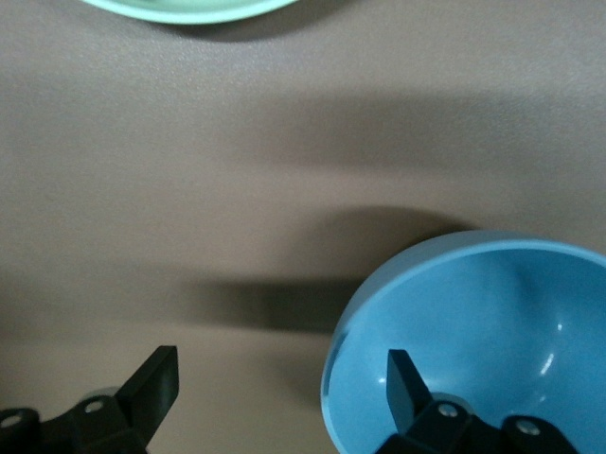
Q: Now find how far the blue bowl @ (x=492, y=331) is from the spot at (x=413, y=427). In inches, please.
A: 4.6
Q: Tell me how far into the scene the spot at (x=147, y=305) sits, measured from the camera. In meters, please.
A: 0.201
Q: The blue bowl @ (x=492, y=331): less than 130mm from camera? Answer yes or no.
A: No.
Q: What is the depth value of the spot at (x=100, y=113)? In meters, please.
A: 0.165
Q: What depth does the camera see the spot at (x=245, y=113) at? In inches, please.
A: 6.4
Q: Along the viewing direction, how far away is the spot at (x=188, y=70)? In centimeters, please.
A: 15.7
